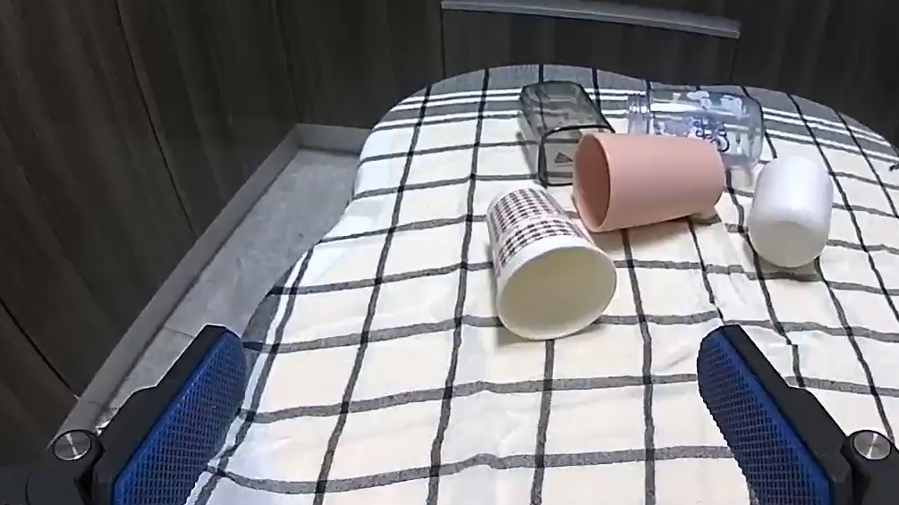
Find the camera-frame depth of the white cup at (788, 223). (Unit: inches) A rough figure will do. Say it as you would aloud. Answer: Thirteen inches.
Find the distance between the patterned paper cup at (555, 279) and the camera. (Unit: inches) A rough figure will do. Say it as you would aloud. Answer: Twelve inches.
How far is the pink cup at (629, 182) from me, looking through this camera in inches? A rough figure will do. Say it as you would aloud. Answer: Fifteen inches.
